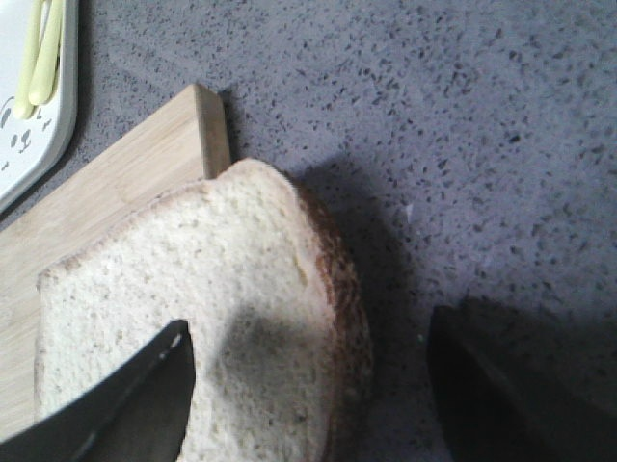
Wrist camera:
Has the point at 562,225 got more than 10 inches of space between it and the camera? No.
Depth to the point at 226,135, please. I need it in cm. ~20.4 centimetres.
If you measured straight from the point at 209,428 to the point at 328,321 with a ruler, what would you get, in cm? ~4.5 centimetres.
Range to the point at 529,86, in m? ~0.134 metres.
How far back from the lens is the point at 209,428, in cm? ~12.7 centimetres.
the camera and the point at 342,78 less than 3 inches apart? No.
